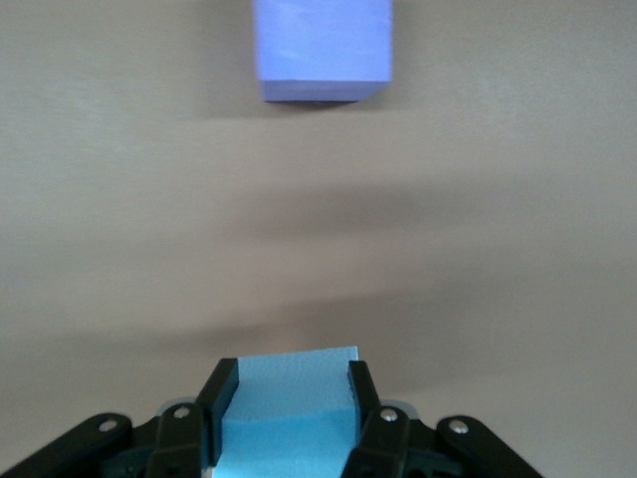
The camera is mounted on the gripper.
Find the purple block and give the pixel.
(320, 48)
is the blue block at pixel (289, 413) closer than 20 centimeters to the camera
yes
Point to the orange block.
orange block not visible
Report the depth value at the spot at (201, 291).
24.3 centimeters
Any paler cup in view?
no
